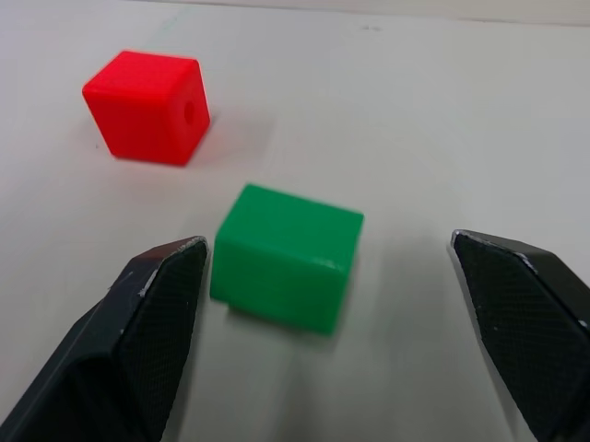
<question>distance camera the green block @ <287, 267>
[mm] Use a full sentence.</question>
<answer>The estimated depth of the green block @ <287, 267> from the camera is 80 millimeters.</answer>
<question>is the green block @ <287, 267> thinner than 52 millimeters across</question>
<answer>Yes.</answer>
